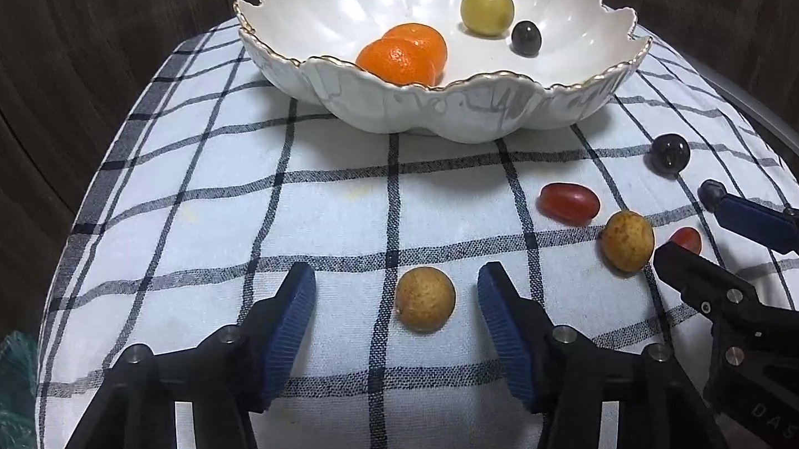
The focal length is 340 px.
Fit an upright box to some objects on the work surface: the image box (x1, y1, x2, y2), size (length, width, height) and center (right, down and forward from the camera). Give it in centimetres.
brown longan fruit: [395, 266, 456, 333]; [1.9, 1.9, 1.8]; [0.9, 2.8, 12.1] cm

